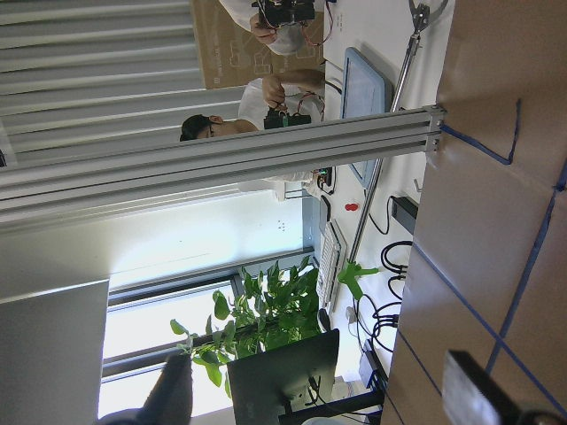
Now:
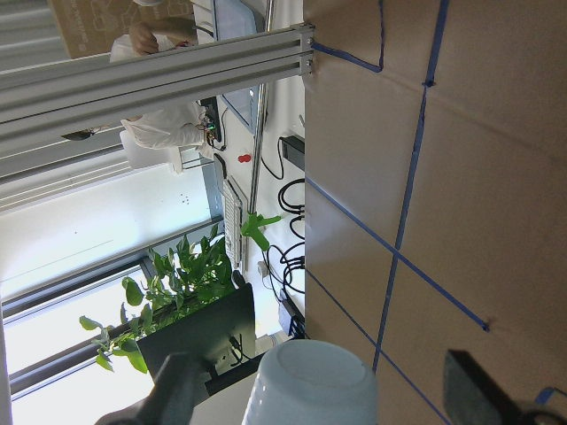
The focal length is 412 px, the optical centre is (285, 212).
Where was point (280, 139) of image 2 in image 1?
[391, 198]
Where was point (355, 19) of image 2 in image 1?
[489, 113]
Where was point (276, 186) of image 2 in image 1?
[380, 240]
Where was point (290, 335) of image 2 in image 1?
[368, 387]
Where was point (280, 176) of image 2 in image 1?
[385, 232]
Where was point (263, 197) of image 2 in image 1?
[364, 248]
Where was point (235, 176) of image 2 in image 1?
[338, 221]
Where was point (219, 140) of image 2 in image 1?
[328, 184]
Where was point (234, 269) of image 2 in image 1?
[321, 307]
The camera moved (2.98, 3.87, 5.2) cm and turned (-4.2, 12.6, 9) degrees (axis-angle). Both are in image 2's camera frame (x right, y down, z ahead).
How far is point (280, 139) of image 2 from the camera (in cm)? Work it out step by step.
In image 1: (391, 198)
Lens distortion: small
With the camera's turn undone = (391, 198) rotated by (4.2, -12.6, -9) degrees = (293, 159)
Parallax in y = 159 - 139 = 20 px
Pixels from centre = 159 - 212 = -53 px
Depth = (focal length · move down - pixels from centre · move ahead) / parallax = (412 · 3.87 - (-53) · 5.2) / 20 = (1594.44 - (-275.6)) / 20 = 1870.04 / 20 = 93.5 cm
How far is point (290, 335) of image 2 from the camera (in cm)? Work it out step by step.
In image 1: (368, 387)
Lens distortion: small
With the camera's turn undone = (368, 387) rotated by (4.2, -12.6, -9) degrees = (298, 341)
Parallax in x = 298 - 290 = 8 px, too small to triangulate
Depth by eye ≈ 132.4 cm
